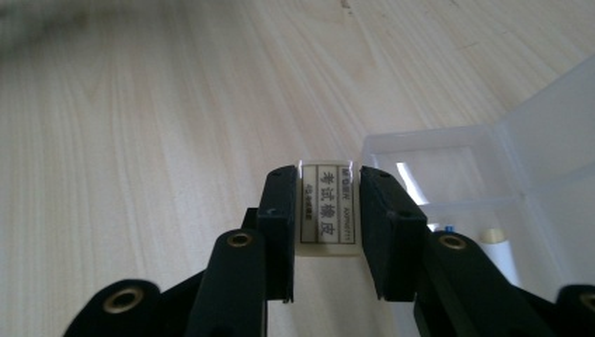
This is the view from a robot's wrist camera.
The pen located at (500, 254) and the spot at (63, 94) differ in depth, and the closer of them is the pen located at (500, 254).
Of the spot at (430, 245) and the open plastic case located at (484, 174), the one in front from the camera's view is the spot at (430, 245).
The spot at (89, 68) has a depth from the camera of 0.213 m.
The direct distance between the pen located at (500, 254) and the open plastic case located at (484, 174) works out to 0.051 m.
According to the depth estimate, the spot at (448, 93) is 0.202 m from the camera.
